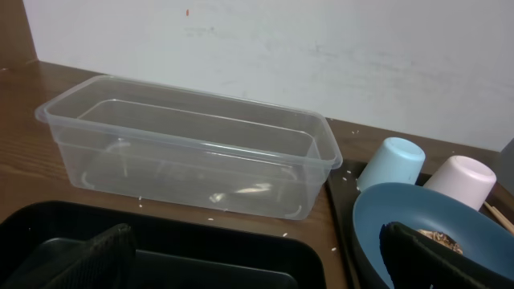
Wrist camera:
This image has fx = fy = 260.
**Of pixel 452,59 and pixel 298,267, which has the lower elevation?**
pixel 298,267

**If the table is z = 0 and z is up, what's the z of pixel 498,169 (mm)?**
17 mm

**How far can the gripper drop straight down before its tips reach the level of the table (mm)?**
162 mm

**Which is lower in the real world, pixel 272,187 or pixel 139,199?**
pixel 139,199

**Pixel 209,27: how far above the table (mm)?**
144 mm

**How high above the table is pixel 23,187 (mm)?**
0 mm

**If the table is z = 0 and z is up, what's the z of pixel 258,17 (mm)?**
180 mm

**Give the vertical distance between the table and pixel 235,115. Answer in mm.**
71 mm

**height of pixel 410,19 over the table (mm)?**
231 mm

